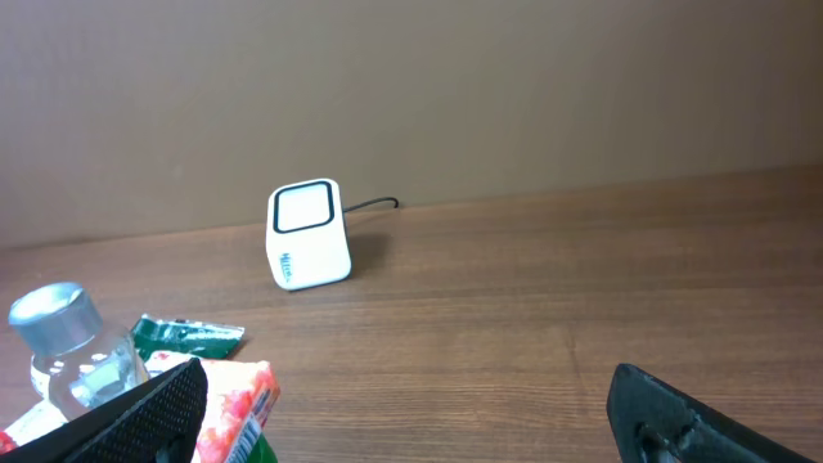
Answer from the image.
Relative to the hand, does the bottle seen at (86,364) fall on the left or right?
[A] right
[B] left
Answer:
[B]
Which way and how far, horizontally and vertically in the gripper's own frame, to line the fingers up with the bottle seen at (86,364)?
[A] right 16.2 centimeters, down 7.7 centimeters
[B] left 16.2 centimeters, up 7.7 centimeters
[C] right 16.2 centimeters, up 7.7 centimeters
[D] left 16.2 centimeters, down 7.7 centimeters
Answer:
[D]
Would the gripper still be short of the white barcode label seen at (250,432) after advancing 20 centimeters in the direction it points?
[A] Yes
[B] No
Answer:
[B]
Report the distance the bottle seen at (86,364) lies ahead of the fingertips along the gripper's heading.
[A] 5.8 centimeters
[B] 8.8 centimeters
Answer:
[B]
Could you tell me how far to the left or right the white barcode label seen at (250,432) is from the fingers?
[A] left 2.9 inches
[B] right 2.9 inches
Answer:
[A]
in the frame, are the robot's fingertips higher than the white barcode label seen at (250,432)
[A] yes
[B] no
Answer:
[A]
